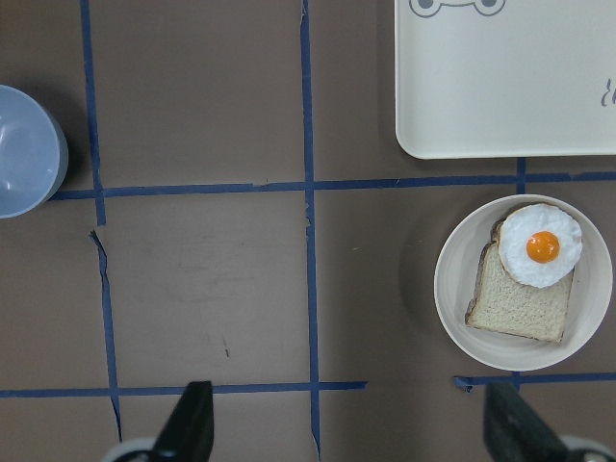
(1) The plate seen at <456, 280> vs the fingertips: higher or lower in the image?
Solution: In the image, the plate seen at <456, 280> appears higher than the fingertips.
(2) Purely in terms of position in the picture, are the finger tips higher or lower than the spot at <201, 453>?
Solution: The finger tips are higher in the picture.
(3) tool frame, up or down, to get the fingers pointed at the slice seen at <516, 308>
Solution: Move the gripper down.
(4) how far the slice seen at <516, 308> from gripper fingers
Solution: 41.1 cm from the fingertips.
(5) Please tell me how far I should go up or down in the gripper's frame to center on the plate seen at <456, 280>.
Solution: Go 3.6 cm down.
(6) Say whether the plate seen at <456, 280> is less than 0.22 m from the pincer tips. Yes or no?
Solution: no
